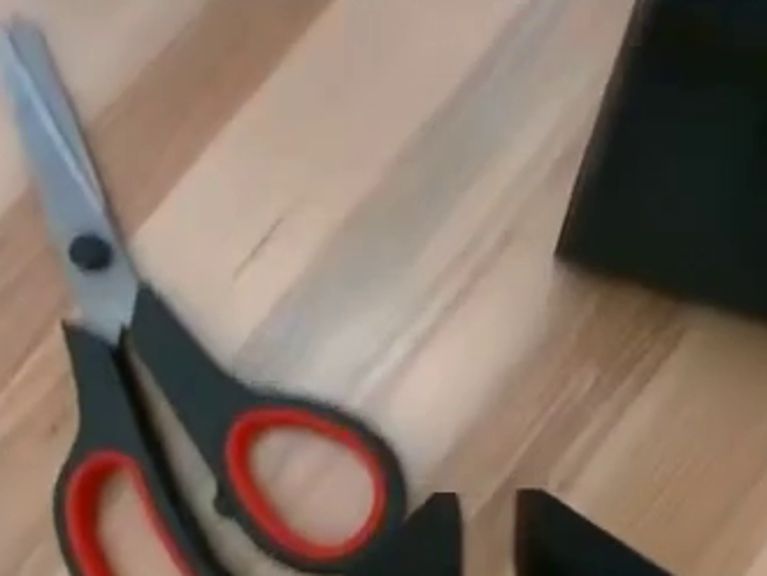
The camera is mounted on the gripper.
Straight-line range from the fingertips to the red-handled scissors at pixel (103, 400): 11.5 cm.
